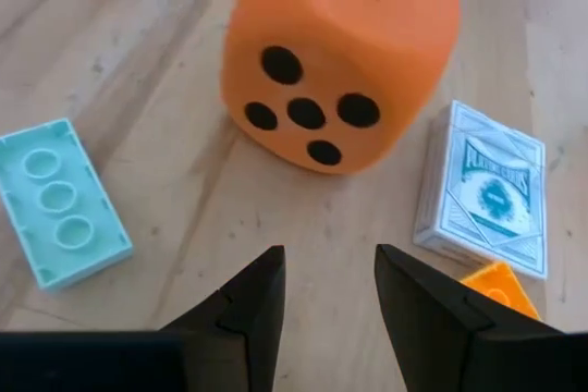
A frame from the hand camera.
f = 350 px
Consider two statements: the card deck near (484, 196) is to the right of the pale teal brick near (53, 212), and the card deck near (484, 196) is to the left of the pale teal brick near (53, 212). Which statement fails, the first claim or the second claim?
The second claim
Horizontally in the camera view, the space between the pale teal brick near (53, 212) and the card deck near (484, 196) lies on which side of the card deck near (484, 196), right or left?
Left
